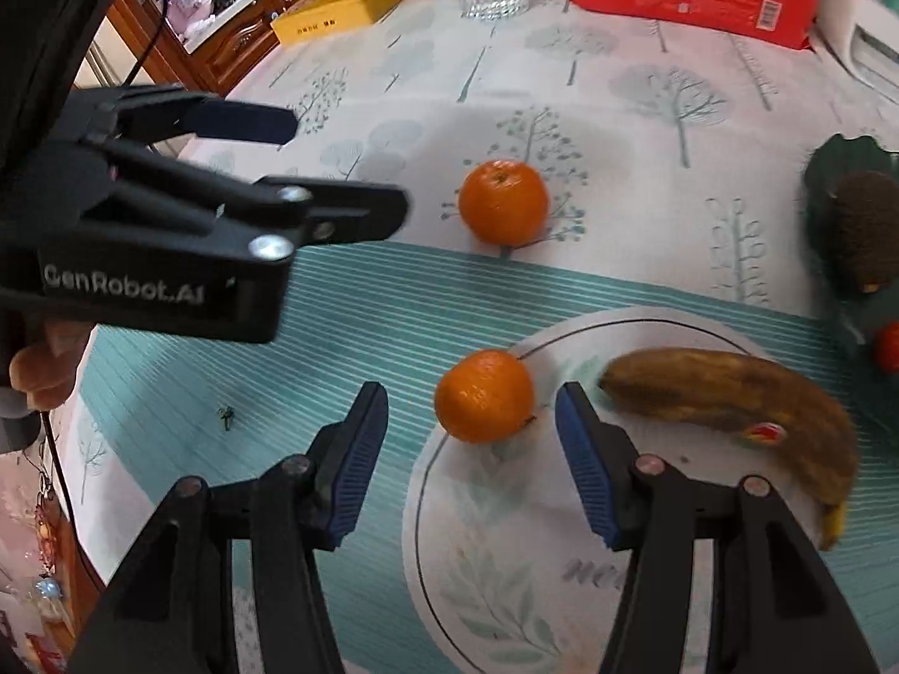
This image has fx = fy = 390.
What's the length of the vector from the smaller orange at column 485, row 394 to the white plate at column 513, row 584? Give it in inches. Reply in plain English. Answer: The 3D distance between the smaller orange at column 485, row 394 and the white plate at column 513, row 584 comes to 3.5 inches.
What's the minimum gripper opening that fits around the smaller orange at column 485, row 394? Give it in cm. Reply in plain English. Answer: The smaller orange at column 485, row 394 is roughly 3.9 centimeters across.
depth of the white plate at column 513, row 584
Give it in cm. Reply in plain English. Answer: The distance between the lens and the white plate at column 513, row 584 is 12.7 centimeters.
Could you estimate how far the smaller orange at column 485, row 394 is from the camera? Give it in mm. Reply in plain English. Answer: The range from the camera to the smaller orange at column 485, row 394 is 137 millimeters.
